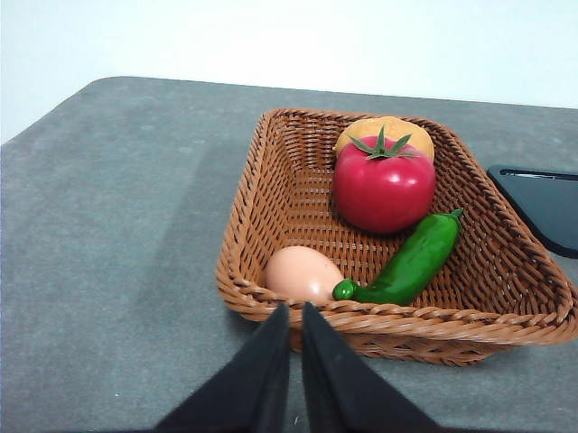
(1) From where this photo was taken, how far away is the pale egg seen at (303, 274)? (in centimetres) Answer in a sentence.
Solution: The distance from the camera to the pale egg seen at (303, 274) is 24.1 centimetres.
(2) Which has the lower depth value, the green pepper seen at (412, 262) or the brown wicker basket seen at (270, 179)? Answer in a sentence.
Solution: Between the green pepper seen at (412, 262) and the brown wicker basket seen at (270, 179), the one more in the foreground is the green pepper.
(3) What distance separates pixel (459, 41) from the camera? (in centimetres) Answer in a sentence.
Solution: The camera's distance to pixel (459, 41) comes out to 68.1 centimetres.
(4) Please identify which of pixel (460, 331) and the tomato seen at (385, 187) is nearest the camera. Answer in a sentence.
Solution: Of the tomato seen at (385, 187) and pixel (460, 331), the one nearer the lens is pixel (460, 331).
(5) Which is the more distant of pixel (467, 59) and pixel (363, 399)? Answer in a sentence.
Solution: Ranking pixel (467, 59) and pixel (363, 399) by depth, the farther comes out as pixel (467, 59).
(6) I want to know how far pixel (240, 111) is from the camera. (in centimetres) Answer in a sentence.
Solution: Pixel (240, 111) is at a depth of 59.9 centimetres.
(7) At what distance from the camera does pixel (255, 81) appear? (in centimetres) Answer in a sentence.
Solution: The distance from the camera to pixel (255, 81) is 70.8 centimetres.
